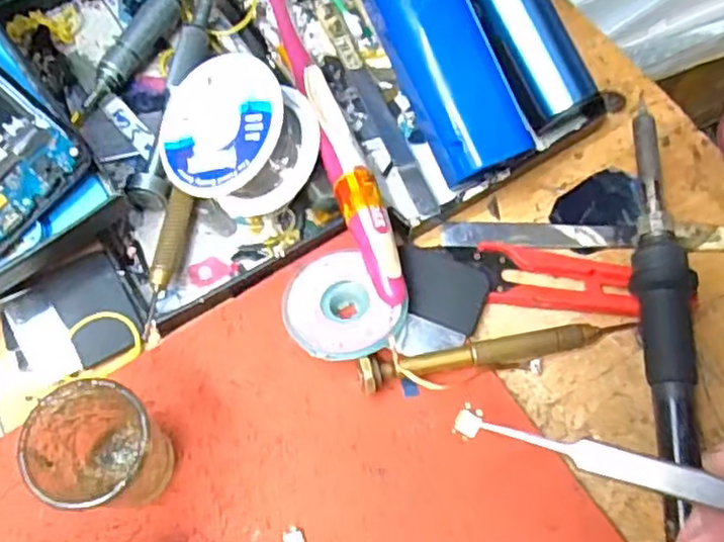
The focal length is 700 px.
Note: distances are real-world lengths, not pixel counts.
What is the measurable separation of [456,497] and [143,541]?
10.7 centimetres

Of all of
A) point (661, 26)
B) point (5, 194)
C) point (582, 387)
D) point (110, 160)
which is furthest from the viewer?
point (661, 26)

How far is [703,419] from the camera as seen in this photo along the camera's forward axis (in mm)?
256

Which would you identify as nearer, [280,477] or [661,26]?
[280,477]

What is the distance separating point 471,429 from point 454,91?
0.421 ft

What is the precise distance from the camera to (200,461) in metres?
0.25

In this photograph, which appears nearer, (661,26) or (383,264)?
(383,264)

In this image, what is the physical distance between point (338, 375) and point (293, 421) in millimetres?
23

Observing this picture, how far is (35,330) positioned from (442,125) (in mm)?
171

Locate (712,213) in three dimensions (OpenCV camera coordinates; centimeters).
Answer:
(14.4, -2.3, 28.8)

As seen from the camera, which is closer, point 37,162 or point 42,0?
point 37,162

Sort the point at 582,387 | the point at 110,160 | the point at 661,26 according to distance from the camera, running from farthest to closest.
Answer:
the point at 661,26, the point at 110,160, the point at 582,387

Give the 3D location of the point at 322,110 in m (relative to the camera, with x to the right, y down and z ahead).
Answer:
(-0.016, -0.063, 0.274)

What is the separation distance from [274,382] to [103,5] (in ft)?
0.65

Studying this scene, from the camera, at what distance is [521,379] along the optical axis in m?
0.26

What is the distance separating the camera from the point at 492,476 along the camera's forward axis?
243mm

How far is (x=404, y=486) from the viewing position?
0.24m

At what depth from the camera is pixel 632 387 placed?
0.26 metres

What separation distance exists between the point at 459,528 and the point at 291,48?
7.98 inches

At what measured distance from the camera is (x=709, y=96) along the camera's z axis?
430 mm

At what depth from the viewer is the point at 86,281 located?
10.45 inches

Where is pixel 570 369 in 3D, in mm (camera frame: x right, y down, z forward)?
(79, 37, 264)

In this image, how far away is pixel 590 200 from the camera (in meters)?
0.29
